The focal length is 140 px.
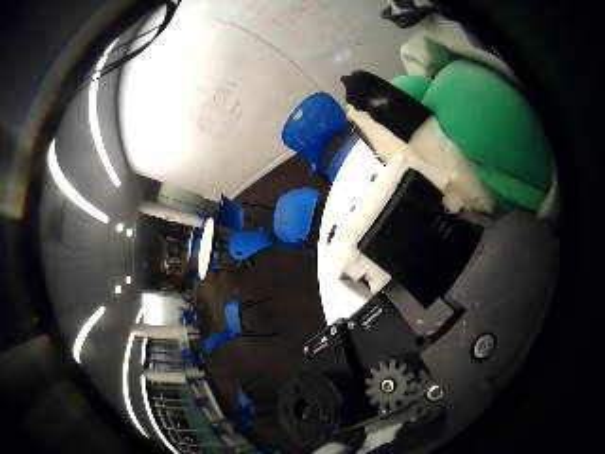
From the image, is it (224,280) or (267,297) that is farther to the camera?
(224,280)

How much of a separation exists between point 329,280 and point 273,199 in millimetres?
2280

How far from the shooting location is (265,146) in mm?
2194

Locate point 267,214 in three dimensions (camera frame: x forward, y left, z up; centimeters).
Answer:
(249.8, 60.3, 16.9)

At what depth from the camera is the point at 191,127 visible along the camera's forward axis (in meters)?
1.553

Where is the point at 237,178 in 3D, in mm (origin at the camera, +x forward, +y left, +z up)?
(3108, 1516, 1077)

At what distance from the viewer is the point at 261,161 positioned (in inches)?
101.95

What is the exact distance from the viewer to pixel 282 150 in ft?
7.557

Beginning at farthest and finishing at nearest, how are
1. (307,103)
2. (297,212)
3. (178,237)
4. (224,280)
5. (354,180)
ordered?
(178,237), (224,280), (297,212), (307,103), (354,180)

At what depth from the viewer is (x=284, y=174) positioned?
2.511m

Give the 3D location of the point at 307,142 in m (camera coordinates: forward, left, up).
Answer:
(0.873, -0.040, 0.546)

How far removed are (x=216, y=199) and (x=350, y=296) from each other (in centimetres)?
477.8

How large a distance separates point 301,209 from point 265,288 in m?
1.548

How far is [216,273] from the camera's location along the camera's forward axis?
3727 mm

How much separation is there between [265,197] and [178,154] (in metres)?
2.015

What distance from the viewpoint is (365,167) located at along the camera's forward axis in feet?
1.481

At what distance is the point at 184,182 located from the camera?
3004 millimetres

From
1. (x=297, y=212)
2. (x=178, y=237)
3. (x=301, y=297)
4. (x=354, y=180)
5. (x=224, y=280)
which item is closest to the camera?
(x=354, y=180)

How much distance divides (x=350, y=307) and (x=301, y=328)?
4.756 ft

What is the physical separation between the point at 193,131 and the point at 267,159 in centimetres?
141.6

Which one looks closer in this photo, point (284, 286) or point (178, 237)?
point (284, 286)

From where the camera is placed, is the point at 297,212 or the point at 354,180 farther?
the point at 297,212

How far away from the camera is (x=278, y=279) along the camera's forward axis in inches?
75.22
